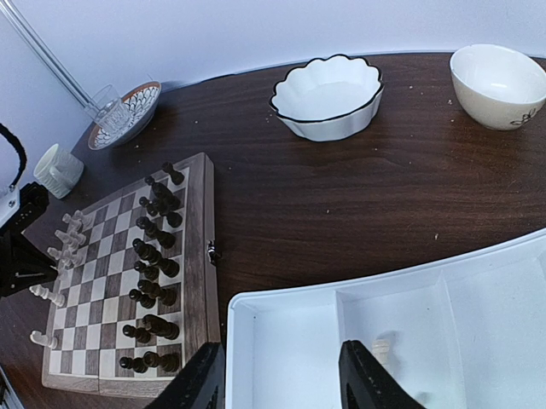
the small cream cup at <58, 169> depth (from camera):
0.477 m
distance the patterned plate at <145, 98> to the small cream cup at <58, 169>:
0.254 m
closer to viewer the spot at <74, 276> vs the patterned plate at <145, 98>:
the spot at <74, 276>
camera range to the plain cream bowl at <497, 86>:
0.258 m
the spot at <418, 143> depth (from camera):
0.286 m
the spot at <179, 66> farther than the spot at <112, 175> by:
0.085 m
